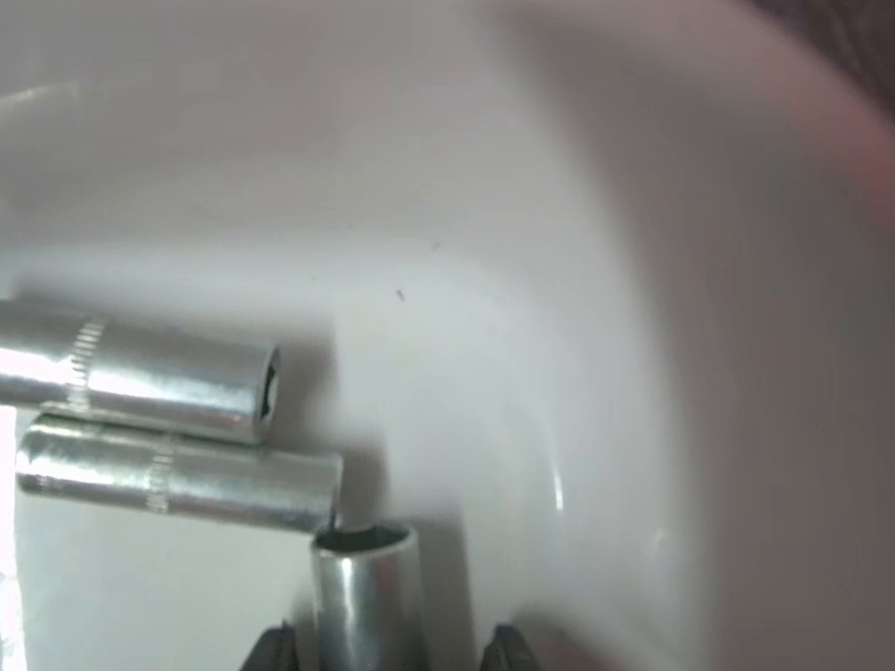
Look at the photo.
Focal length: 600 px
[request] Imagine arms parked at each side of the frame. Which arm, left or right, would need to stretch less to reach the thin socket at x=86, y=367?
[reply] Left
[request] Which way should the thin socket slide to get closer to the centre of the photo, right or left?
[reply] Right
